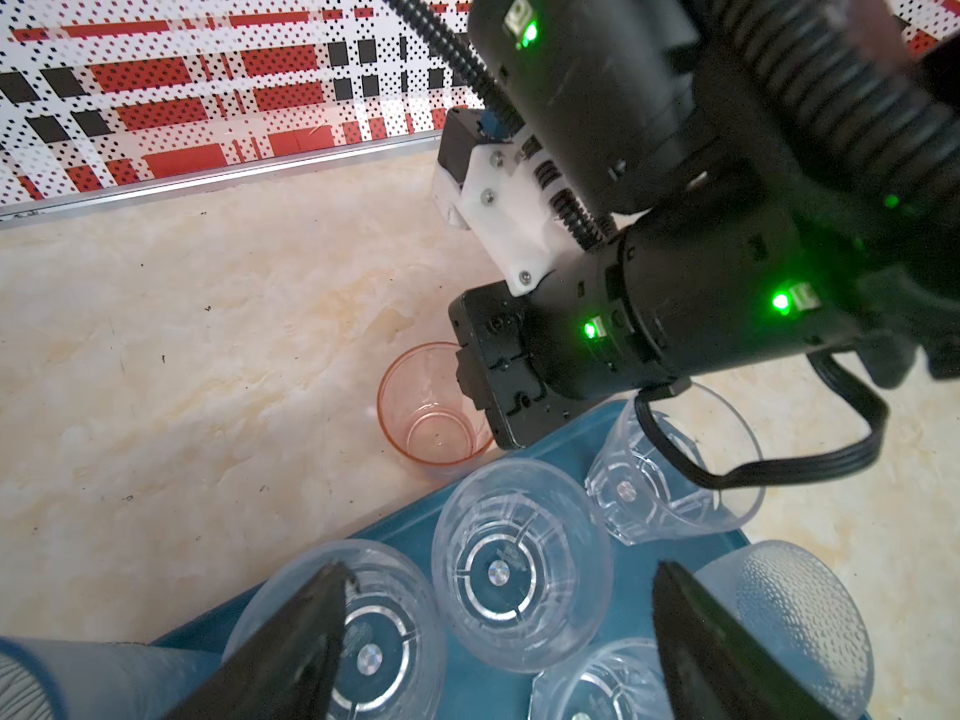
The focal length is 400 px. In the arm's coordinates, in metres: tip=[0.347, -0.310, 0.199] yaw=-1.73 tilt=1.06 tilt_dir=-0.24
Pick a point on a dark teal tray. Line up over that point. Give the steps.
Dark teal tray: pixel (486, 693)
Spot straight below the gripper: (452, 621)
Offset right in the image ≈ 0.021 m
Offset up in the image ≈ -0.033 m
Image right, in the arm's axes = (cos(yaw), sin(yaw)) = (cos(-1.73), sin(-1.73)) = (-0.159, -0.987)
Image up, in the arm's axes = (-sin(yaw), cos(yaw)) = (0.987, -0.159)
Move = offset right * image right + offset up * image up = 0.021 * (-0.159, -0.987) + (-0.033) * (0.987, -0.159) = (-0.036, -0.015) m
New position = tip + move = (0.347, -0.310) + (-0.036, -0.015) = (0.311, -0.325) m
Distance to move = sqrt((-0.036)^2 + (-0.015)^2) = 0.039 m
Lined up already (within 0.02 m)? 0.039 >= 0.02, so no
